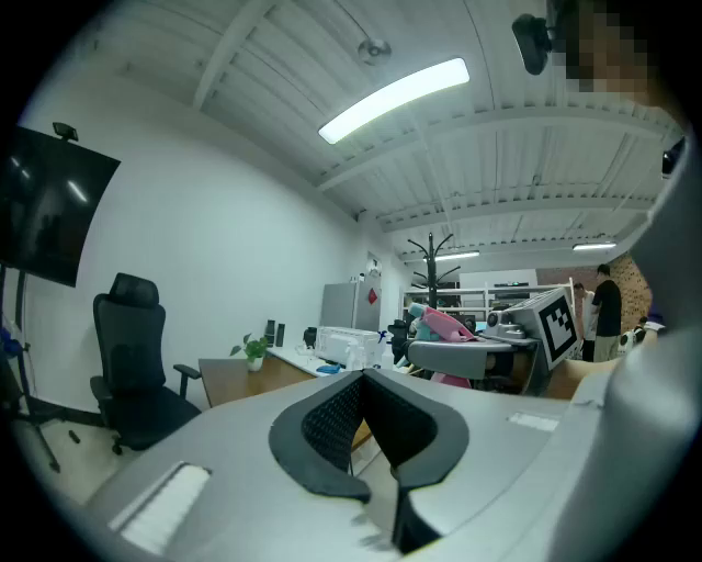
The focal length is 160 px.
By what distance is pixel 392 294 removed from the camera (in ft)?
11.620

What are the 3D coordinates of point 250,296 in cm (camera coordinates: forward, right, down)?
(129.4, -88.1, 12.9)

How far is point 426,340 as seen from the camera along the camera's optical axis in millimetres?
158

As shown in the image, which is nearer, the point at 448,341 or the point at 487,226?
the point at 448,341

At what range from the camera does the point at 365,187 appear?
6.857ft

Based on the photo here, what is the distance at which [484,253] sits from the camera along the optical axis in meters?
3.031

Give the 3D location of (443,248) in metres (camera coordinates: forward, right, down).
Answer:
(3.548, 2.116, -0.780)

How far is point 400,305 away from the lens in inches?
149.15

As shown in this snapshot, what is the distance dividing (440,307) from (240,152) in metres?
4.101

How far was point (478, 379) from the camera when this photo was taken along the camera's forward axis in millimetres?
116

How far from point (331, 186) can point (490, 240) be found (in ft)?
10.949

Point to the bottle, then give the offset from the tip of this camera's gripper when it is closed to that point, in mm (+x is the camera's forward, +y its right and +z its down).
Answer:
(446, 325), offset (58, 97, -5)

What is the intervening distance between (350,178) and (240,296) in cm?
187.6

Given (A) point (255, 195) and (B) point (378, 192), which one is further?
(B) point (378, 192)

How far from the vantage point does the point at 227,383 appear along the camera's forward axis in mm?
596

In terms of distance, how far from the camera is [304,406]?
0.063 metres

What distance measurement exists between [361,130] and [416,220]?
1.689 m

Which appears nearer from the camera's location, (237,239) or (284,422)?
(284,422)
